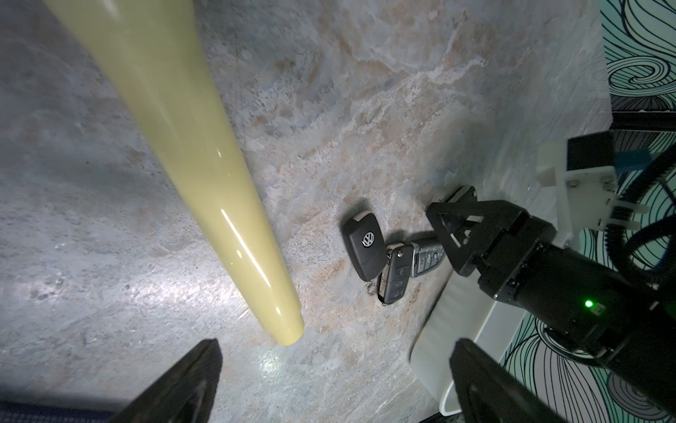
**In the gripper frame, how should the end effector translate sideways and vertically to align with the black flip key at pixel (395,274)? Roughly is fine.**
2 inches right, then 3 inches down

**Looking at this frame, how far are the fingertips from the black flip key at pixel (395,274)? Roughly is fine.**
~6 inches

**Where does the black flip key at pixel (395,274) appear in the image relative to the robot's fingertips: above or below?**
above

